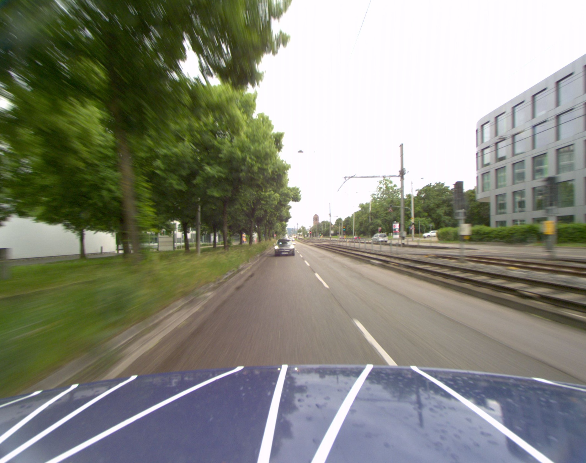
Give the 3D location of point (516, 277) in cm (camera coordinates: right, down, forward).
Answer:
(729, 151, 843)

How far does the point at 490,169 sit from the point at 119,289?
148 feet

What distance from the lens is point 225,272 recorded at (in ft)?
31.5

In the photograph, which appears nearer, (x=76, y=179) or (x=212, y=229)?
(x=76, y=179)

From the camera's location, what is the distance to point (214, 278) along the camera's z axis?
8320mm

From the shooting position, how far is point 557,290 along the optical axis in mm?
6406

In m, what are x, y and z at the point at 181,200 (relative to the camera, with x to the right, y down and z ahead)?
(-8.53, -2.37, 18.96)

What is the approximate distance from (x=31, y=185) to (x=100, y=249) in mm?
31102

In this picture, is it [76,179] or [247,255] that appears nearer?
[76,179]

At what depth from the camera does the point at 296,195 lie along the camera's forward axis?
1023 inches

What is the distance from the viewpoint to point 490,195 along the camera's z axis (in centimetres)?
3589

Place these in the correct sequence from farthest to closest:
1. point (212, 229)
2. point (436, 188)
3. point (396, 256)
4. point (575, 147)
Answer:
point (436, 188) → point (212, 229) → point (575, 147) → point (396, 256)

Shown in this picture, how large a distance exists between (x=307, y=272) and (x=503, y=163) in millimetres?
36613

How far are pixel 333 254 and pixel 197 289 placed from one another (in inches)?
606

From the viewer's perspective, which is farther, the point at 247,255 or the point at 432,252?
the point at 432,252

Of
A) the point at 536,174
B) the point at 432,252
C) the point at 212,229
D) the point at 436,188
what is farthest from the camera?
the point at 436,188

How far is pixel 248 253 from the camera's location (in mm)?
16116

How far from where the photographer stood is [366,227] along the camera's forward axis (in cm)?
7750

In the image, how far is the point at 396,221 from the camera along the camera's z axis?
68.9m

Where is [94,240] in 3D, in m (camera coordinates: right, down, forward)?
(-30.79, 1.44, 37.92)

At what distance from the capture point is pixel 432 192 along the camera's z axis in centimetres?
7232

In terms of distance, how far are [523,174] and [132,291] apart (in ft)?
143

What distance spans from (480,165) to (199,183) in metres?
41.2
